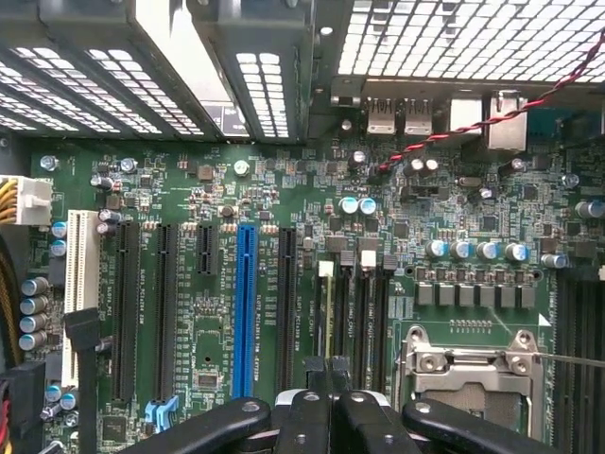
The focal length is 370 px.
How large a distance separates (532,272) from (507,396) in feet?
0.213

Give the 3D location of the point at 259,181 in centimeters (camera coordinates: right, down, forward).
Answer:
(-2.2, -2.6, 19.3)

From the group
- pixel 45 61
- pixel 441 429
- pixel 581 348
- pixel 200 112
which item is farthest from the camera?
pixel 581 348

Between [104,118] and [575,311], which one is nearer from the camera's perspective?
[104,118]

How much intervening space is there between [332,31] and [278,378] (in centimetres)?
15.6

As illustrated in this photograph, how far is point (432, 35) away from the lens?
4.86 inches

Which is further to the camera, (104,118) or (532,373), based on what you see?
(532,373)

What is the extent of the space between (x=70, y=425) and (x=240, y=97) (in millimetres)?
185

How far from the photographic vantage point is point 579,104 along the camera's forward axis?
17.2cm

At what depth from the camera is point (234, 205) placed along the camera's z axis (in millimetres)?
193

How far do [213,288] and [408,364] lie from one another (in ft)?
0.353

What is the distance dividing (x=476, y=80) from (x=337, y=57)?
0.209 ft

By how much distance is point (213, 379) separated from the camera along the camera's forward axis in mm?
191

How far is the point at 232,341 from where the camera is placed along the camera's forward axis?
19.2 centimetres

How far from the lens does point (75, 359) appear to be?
0.178 m

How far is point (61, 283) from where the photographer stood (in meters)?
0.187

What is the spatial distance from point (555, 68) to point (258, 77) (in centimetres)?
11.9

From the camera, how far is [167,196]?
0.633ft

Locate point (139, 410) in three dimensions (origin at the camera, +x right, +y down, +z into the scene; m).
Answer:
(-0.084, 0.093, 0.192)

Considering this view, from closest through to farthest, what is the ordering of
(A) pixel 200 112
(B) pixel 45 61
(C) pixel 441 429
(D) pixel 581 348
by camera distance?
1. (C) pixel 441 429
2. (B) pixel 45 61
3. (A) pixel 200 112
4. (D) pixel 581 348

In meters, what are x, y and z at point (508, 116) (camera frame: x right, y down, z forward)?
(0.076, -0.042, 0.136)

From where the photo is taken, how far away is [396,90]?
165 mm

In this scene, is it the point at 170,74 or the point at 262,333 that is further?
the point at 262,333
